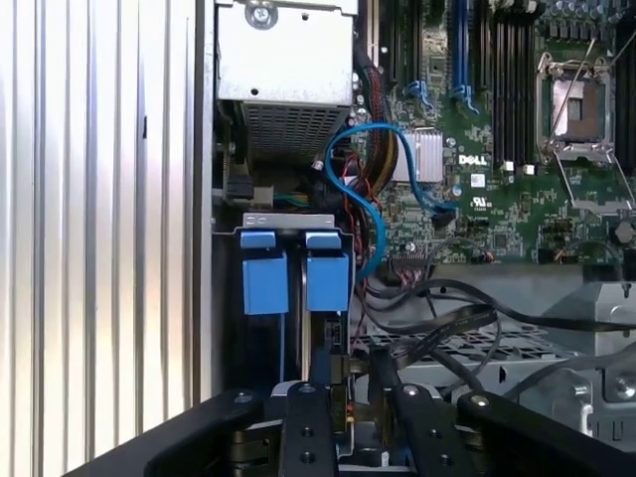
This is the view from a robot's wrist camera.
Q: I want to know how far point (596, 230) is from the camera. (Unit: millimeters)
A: approx. 363 mm
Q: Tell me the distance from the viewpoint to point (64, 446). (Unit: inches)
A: approx. 12.2 in
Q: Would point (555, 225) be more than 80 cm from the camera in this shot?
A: no
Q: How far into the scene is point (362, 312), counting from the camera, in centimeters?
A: approx. 33.6 cm
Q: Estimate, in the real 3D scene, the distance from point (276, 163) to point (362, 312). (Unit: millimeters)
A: approx. 143 mm
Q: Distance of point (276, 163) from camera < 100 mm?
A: no
